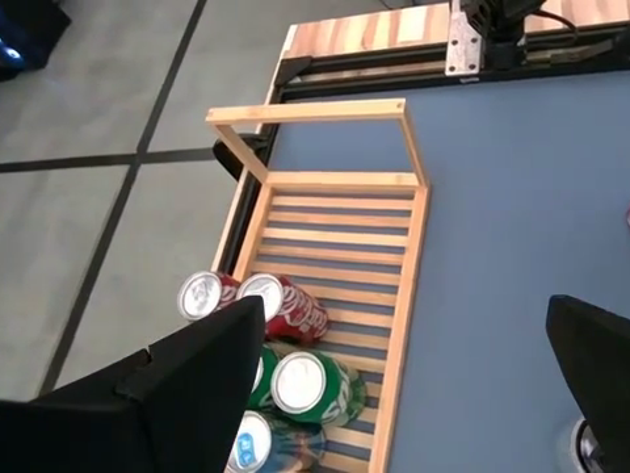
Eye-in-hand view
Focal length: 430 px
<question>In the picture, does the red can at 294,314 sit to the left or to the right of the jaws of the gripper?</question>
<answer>left</answer>
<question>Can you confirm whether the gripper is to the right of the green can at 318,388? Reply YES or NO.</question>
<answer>YES</answer>
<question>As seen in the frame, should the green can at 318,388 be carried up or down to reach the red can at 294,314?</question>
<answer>up</answer>
